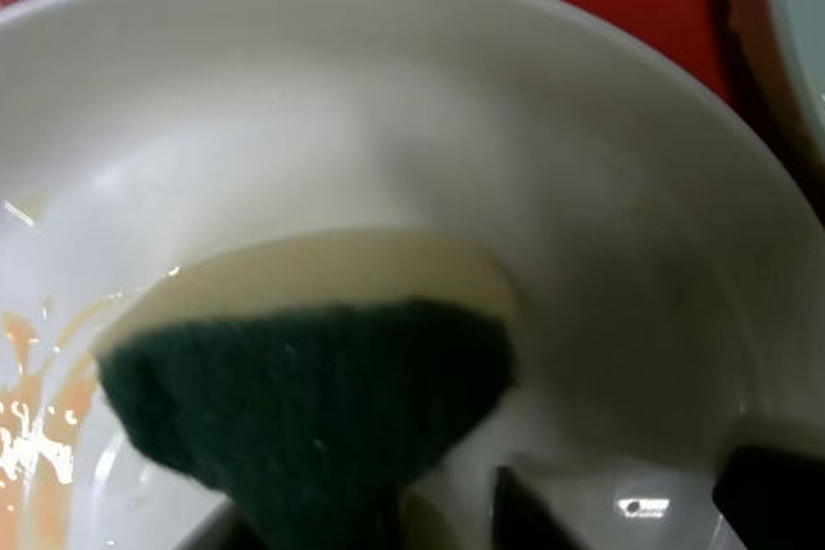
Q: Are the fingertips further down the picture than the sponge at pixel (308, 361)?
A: Yes
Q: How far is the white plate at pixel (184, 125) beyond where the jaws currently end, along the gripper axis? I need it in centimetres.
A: Approx. 1.0 cm
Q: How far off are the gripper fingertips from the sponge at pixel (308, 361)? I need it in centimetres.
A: Approx. 2.9 cm
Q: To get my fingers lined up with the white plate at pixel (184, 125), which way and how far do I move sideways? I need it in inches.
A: 1.1 in to the left
